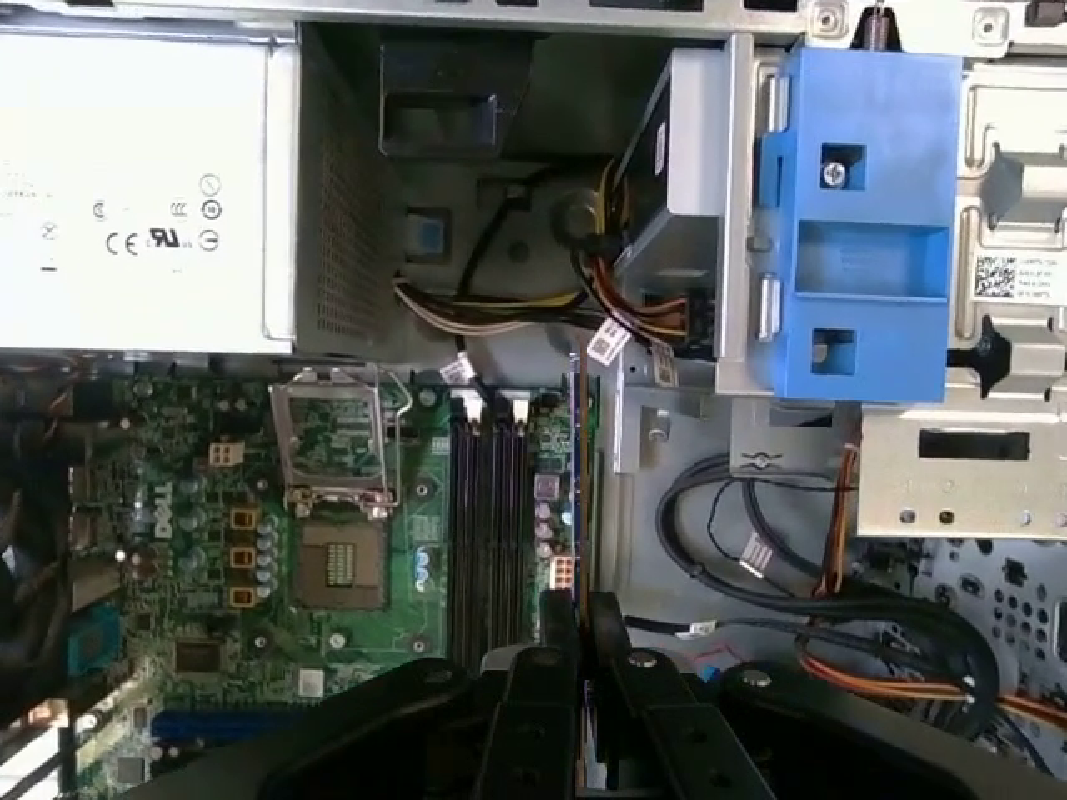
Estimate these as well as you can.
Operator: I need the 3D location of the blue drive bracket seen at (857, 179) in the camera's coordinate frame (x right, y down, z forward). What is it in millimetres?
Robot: 77, -54, 155
